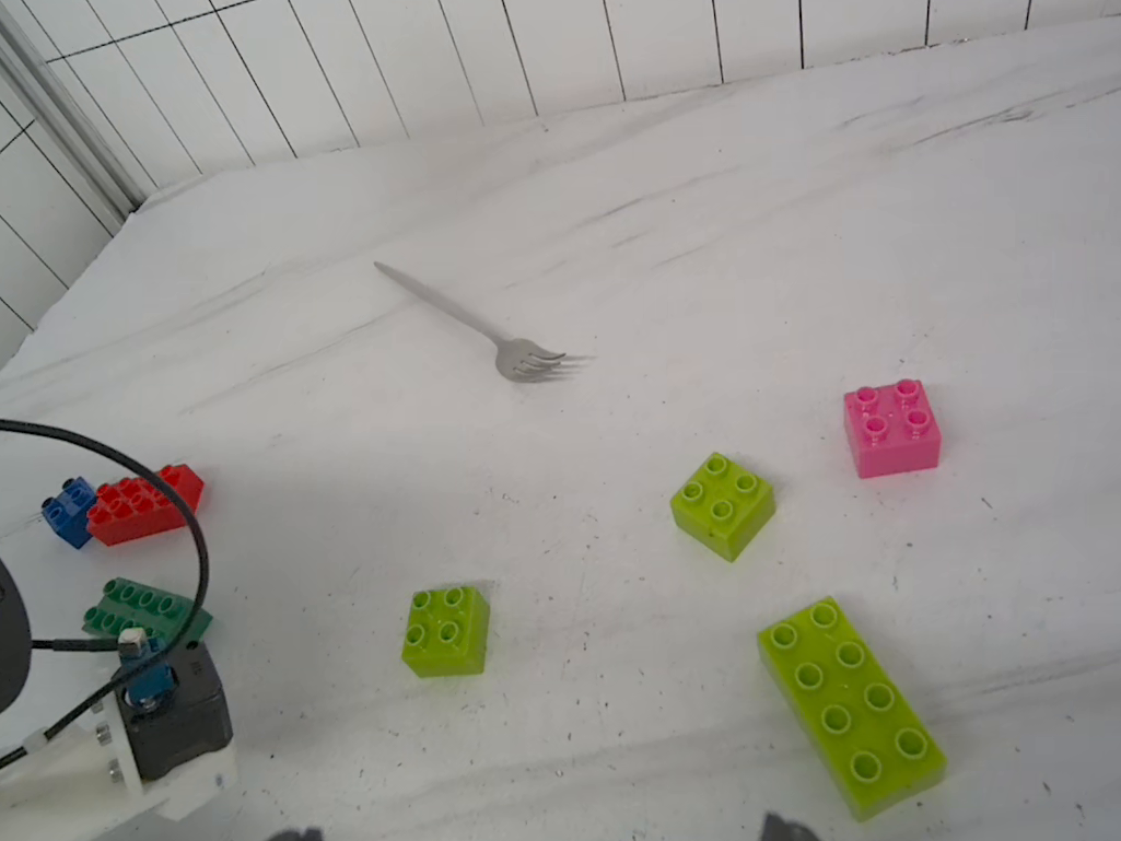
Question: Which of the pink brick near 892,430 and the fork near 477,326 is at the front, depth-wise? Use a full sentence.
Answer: In the comparison between the pink brick near 892,430 and the fork near 477,326, the closer to the camera is the pink brick.

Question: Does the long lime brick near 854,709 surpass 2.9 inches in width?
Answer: no

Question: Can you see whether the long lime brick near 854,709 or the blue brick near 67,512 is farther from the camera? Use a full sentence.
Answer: As for the long lime brick near 854,709 and the blue brick near 67,512, the farther away is the blue brick.

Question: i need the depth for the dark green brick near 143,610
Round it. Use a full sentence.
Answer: The distance from the camera to the dark green brick near 143,610 is 15 inches.

